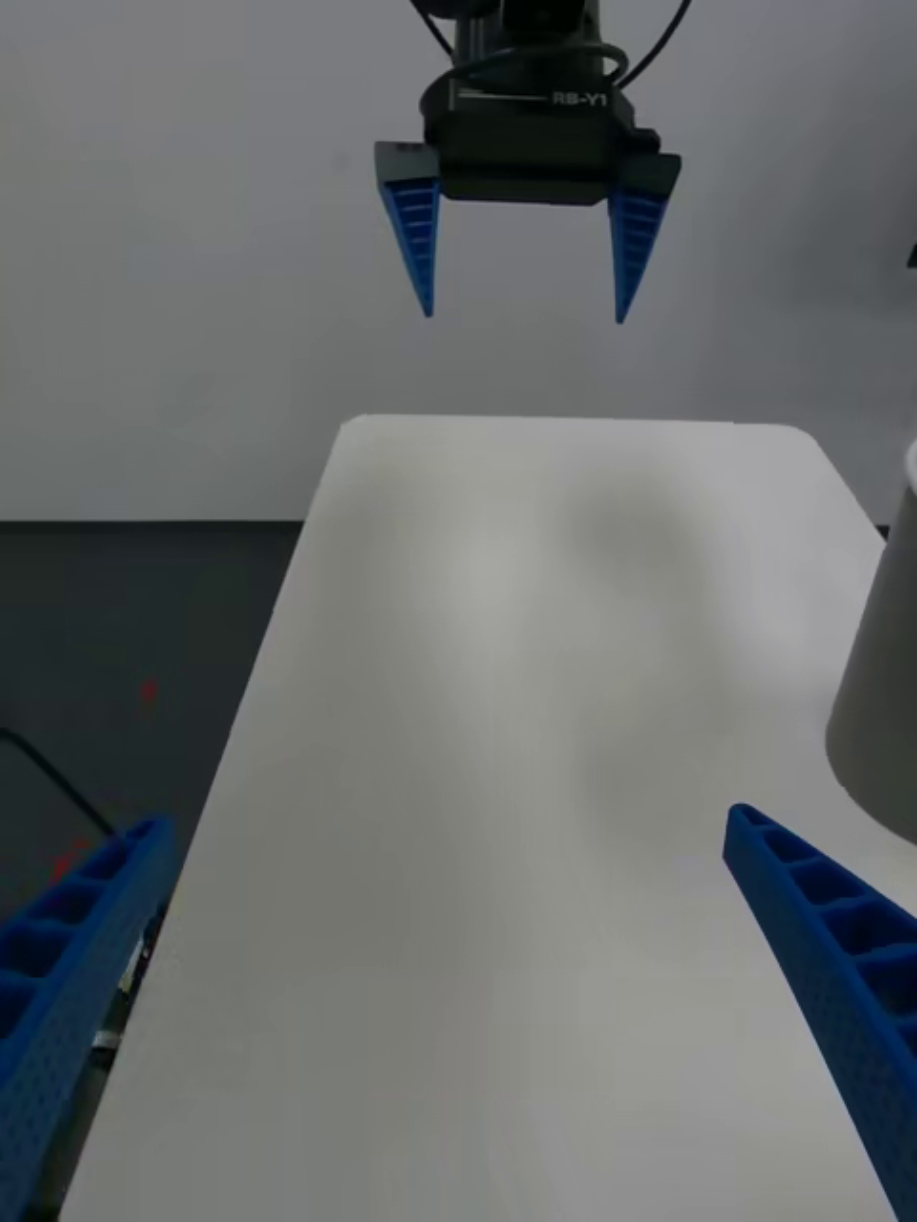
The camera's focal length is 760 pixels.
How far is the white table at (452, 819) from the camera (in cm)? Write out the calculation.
Real size ≈ 46.1 cm
Opposite edges: (203, 819), (883, 819)
Size in the image = 883 - 203 = 680 px
Distance from the camera = focal length × real size / size in the image = 760 × 46.1 / 680 = 51.5 cm
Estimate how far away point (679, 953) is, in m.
0.44
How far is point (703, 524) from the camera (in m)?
0.79
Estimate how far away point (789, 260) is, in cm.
164.7
